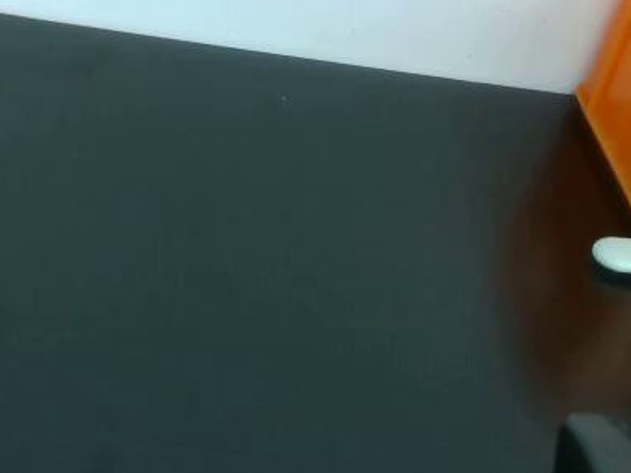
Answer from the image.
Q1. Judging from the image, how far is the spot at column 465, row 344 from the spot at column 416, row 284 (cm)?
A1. 3.7 cm

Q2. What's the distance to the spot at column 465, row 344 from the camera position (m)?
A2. 0.409 m

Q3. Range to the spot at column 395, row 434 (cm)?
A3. 36.6 cm

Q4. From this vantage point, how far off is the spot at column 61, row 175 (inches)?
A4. 17.4 in

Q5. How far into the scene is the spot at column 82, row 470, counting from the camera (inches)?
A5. 12.9 in

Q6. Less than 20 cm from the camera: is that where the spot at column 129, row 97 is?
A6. nope

